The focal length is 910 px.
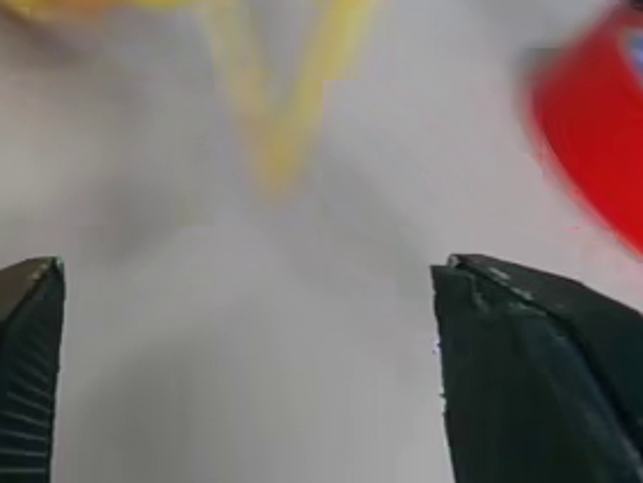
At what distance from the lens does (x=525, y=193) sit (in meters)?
0.347

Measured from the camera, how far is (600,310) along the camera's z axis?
83 mm

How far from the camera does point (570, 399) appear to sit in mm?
72

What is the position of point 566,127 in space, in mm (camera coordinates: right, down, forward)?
(93, -45, 364)

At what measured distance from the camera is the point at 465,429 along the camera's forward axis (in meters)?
0.094

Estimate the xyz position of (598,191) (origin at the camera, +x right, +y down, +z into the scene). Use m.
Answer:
(0.103, -0.020, 0.361)

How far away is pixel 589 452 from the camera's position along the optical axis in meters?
0.069

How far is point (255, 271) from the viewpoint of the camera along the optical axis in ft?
0.648

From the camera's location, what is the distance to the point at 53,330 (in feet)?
0.302

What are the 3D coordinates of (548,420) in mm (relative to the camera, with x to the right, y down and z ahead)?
(17, 14, 74)

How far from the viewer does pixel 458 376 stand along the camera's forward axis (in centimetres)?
9.7

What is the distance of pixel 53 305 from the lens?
93 millimetres
